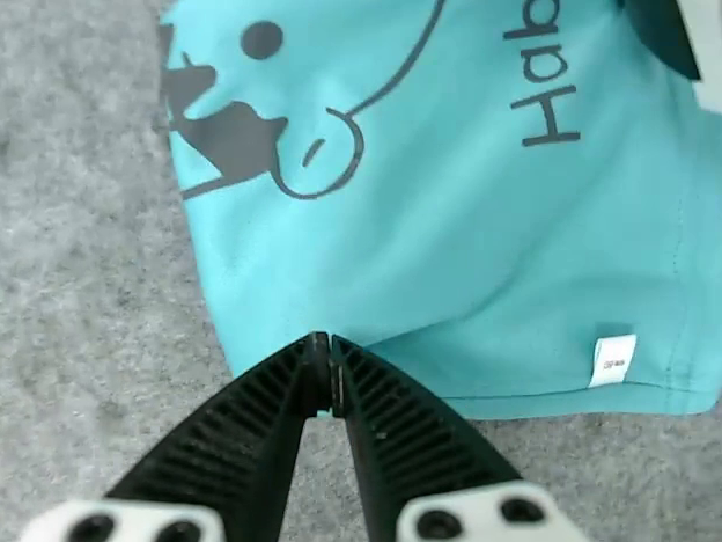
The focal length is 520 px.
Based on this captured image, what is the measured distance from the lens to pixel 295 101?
14.6 cm

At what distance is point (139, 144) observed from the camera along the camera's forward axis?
0.16 m

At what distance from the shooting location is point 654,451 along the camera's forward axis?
0.683ft

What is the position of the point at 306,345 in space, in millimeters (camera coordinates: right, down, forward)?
(-13, 17, 122)

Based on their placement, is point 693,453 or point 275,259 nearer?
point 275,259

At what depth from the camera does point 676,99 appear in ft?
0.54

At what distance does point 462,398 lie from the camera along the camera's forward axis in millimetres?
166

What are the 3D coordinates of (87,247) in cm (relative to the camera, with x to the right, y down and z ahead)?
(-8.5, -0.7, 16.3)

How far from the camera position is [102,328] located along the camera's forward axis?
0.554 feet

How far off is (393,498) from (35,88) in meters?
0.15

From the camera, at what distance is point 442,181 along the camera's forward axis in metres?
0.15

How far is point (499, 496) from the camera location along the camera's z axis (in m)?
0.08

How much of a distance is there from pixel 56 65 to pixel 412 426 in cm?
14.4

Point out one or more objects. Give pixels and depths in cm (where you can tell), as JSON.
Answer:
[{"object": "teal shirt", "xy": [456, 221], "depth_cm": 15.1}, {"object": "small white label", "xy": [613, 363]}]

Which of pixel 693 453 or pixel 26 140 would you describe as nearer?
pixel 26 140

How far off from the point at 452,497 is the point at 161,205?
127 mm

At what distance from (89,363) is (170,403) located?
29 millimetres
